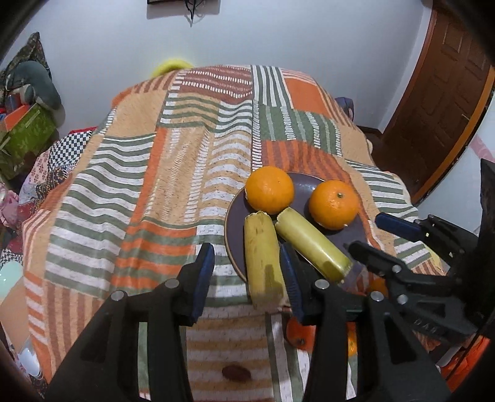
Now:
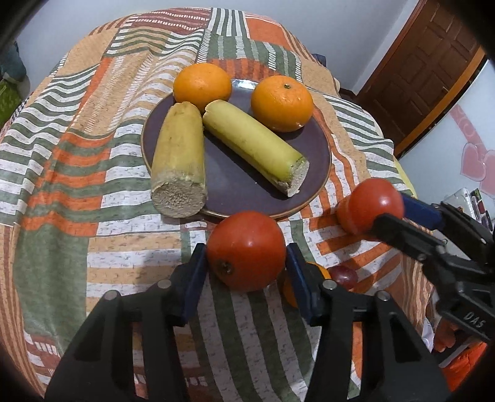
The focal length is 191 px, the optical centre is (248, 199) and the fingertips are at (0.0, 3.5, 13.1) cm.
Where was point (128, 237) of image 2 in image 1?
[226, 321]
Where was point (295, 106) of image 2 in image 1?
[345, 212]
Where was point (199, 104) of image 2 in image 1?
[270, 212]
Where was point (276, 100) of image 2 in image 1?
[331, 210]
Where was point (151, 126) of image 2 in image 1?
[232, 228]
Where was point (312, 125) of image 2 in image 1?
[354, 219]
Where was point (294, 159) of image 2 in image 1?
[344, 264]
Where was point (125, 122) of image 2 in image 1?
[205, 221]
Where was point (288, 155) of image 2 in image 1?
[340, 261]
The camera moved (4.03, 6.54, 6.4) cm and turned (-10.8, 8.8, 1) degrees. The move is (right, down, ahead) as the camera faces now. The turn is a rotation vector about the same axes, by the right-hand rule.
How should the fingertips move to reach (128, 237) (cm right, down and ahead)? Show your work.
In image 1: (226, 321)
Lens distortion: too large to triangulate
Estimated depth ≈ 12.0 cm
Right of the camera ≈ -9.0 cm
Down from the camera ≈ 2.9 cm
Offset = (right, down, depth) - fingertips = (-9.0, 2.9, 12.0) - (0.0, 3.5, 13.1) = (-9.0, -0.6, -1.1) cm
Between the fingers? no
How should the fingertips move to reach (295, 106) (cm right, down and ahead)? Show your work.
In image 1: (345, 212)
Lens distortion: too large to triangulate
Estimated depth ≈ 16.8 cm
Right of the camera ≈ 4.6 cm
Down from the camera ≈ -9.2 cm
Offset = (right, down, depth) - fingertips = (4.6, -9.2, 16.8) - (0.0, 3.5, 13.1) = (4.6, -12.7, 3.7) cm
Between the fingers? no
